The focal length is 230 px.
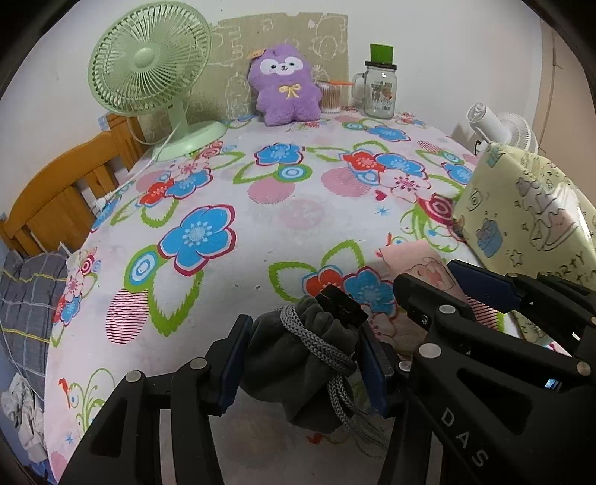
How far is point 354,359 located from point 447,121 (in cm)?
88.3

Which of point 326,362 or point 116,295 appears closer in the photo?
point 326,362

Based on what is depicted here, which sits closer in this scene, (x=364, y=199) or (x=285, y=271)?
(x=285, y=271)

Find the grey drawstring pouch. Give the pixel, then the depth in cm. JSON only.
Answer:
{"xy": [298, 366], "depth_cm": 8.7}

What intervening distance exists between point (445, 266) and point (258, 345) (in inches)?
4.73

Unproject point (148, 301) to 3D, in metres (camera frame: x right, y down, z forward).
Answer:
(-0.132, 0.035, 0.165)

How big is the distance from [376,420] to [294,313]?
0.085m

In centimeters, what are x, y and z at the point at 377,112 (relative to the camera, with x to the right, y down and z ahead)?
(17.3, -33.4, 41.7)

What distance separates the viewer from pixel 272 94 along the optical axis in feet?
1.199

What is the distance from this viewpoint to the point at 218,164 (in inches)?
12.23

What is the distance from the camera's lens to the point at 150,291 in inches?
6.75

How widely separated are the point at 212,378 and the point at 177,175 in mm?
334

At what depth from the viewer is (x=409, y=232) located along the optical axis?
196 mm

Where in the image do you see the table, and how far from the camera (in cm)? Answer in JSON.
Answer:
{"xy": [261, 231], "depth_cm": 20.7}

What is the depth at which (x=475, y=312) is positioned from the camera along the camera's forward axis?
13.9cm

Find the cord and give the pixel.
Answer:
[317, 345]

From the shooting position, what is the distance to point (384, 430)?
0.100 meters

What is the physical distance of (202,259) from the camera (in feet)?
0.623

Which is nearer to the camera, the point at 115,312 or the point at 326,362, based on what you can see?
the point at 326,362

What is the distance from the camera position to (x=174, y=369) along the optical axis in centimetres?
12.9
